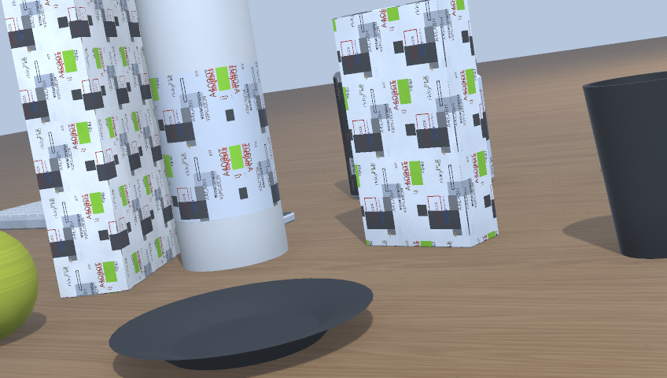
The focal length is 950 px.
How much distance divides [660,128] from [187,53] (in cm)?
35.0

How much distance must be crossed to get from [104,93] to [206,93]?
3.05 inches

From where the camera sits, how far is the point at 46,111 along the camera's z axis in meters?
0.706

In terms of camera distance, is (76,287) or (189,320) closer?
(189,320)

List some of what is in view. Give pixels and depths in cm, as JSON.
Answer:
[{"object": "box", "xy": [417, 125], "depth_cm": 69.1}, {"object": "plate", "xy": [241, 323], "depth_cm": 55.9}]

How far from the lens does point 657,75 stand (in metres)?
0.609

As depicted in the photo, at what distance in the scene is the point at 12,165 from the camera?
8.377 feet

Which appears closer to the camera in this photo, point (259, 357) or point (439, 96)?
point (259, 357)

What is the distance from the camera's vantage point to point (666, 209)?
563mm

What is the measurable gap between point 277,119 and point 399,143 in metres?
2.109

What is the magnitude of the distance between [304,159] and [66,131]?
807 millimetres

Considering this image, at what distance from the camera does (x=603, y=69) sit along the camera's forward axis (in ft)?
8.867

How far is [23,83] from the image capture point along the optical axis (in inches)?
27.75

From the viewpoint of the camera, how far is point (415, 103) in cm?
68.7

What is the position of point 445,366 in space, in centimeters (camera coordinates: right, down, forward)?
(5.2, 8.2, 44.2)

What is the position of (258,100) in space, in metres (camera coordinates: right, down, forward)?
(-0.059, -0.070, 0.751)

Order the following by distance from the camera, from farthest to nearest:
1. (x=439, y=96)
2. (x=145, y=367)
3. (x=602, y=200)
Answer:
(x=602, y=200)
(x=439, y=96)
(x=145, y=367)

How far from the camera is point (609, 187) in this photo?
1.920 feet
